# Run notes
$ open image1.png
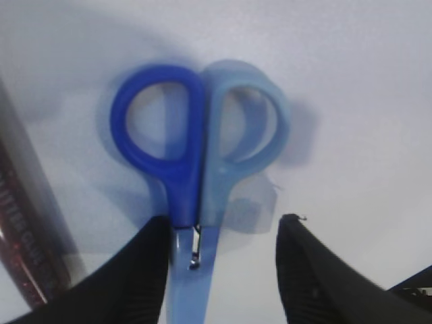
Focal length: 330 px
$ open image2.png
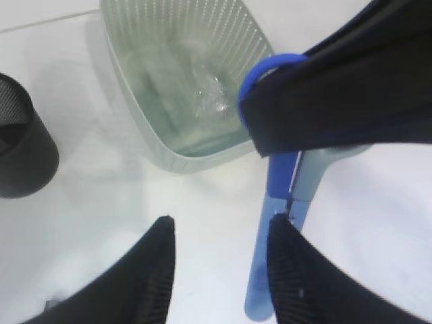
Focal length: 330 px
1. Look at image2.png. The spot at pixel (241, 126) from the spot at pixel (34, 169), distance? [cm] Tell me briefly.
My estimate is 23 centimeters.
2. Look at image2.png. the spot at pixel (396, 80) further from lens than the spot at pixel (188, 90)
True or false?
False
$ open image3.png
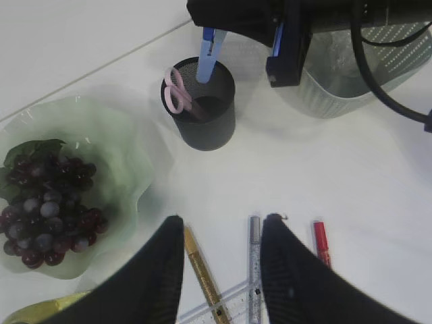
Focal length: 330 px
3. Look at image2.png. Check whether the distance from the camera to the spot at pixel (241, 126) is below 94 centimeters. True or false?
True
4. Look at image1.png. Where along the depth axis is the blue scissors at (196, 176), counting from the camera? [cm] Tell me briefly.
It's 10 centimeters away.
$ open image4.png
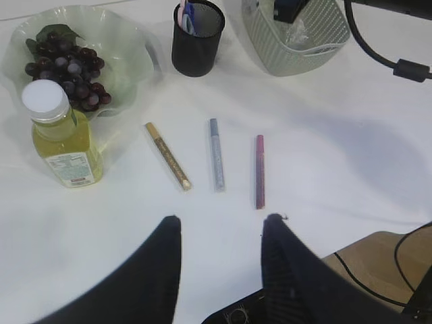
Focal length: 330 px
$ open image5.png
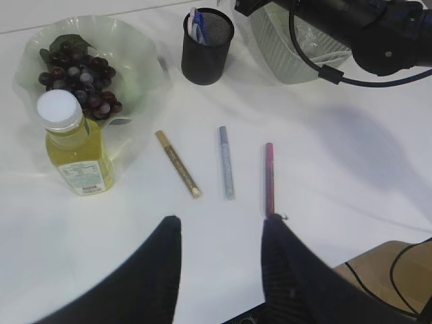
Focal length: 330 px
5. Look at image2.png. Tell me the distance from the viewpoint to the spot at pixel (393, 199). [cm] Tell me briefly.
The camera is 43 centimeters from the spot at pixel (393, 199).
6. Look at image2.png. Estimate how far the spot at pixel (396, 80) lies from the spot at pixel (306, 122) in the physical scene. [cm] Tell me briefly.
Best guess: 3 centimeters.
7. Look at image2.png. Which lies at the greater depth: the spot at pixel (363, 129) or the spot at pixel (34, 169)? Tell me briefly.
The spot at pixel (34, 169) is the farther one.
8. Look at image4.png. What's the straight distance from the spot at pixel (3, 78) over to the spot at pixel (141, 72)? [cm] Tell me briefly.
Looks like 22 centimeters.
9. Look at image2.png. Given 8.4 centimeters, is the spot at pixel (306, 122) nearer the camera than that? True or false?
False
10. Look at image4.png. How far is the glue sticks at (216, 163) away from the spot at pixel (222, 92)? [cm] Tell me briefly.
About 14 centimeters, straight-line.
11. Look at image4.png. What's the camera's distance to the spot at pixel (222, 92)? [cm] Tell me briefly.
Close to 61 centimeters.
